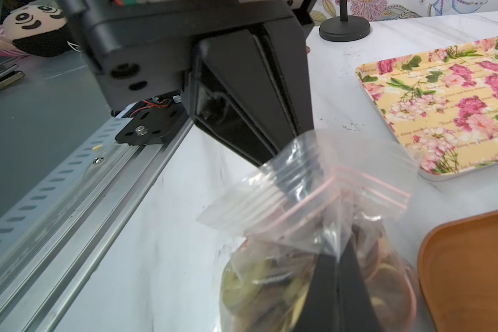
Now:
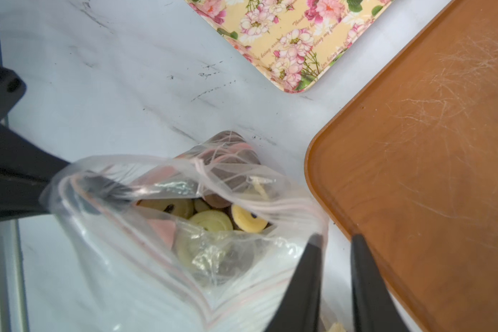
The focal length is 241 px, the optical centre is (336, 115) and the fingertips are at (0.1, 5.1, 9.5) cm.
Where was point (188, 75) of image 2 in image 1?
[333, 123]
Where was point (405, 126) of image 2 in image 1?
out of view
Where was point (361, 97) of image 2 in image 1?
out of view
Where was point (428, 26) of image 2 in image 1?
out of view
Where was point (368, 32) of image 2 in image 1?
out of view
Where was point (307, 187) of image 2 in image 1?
[416, 278]
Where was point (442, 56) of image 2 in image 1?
out of view
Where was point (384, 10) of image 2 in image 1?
out of view
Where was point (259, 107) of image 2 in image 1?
[385, 171]
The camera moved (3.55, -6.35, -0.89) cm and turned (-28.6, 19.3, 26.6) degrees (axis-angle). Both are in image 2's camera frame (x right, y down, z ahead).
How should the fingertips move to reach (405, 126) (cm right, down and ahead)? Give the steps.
Match in image 1: out of view, so can't triangulate
Estimated depth ≈ 21.7 cm
Right of the camera = (x - centre x) * depth / focal length = (405 - 336) * 21.7 / 241 = 6.2 cm
Down from the camera = (y - centre y) * depth / focal length = (126 - 115) * 21.7 / 241 = 1.0 cm
Offset = (right, down, depth) - fingertips = (6.2, 1.0, 21.7) - (0.1, 5.1, 9.5) = (6.1, -4.1, 12.2) cm
Between the fingers? no
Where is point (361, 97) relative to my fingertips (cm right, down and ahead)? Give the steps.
Match in image 1: out of view, so can't triangulate
Estimated depth ≈ 22.3 cm
Right of the camera ≈ 2.3 cm
Down from the camera ≈ -1.5 cm
Offset = (right, down, depth) - fingertips = (2.3, -1.5, 22.3) - (0.1, 5.1, 9.5) = (2.2, -6.6, 12.8) cm
Between the fingers? no
